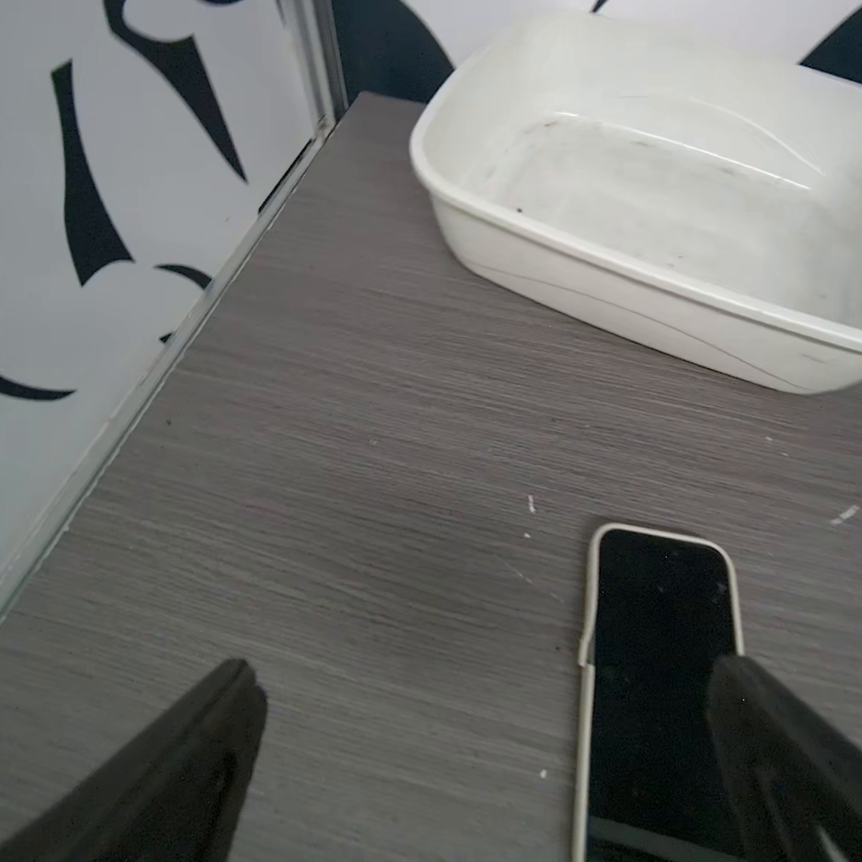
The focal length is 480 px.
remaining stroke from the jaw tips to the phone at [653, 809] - 5.0cm
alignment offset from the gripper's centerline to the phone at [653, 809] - right 7.6cm, then down 14.5cm
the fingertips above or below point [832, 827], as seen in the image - above
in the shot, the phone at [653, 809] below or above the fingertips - below
